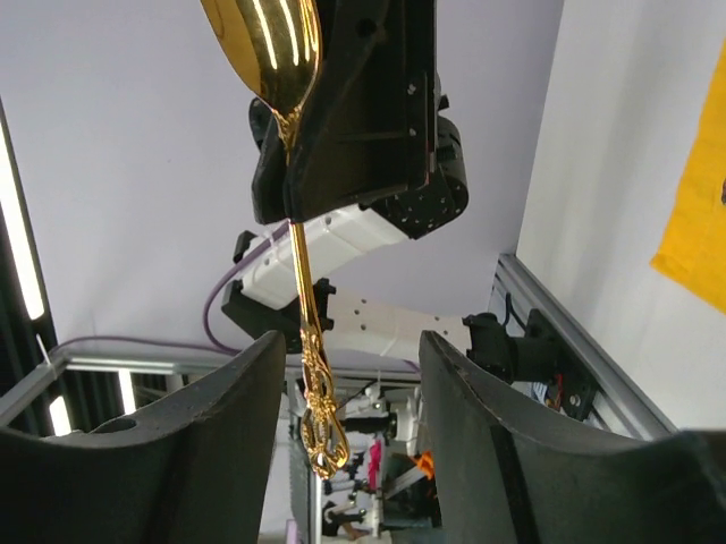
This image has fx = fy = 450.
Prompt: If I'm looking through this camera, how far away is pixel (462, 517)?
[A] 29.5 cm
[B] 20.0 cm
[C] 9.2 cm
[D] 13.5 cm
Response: [C]

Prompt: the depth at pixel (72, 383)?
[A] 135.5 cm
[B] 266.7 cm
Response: [A]

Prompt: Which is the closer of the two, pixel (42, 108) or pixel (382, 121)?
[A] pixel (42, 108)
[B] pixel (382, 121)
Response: [B]

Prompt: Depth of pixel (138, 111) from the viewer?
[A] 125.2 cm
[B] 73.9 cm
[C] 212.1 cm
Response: [B]

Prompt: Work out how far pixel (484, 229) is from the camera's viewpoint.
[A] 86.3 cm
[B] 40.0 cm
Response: [A]

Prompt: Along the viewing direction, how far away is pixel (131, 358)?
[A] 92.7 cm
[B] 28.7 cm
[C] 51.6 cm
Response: [A]

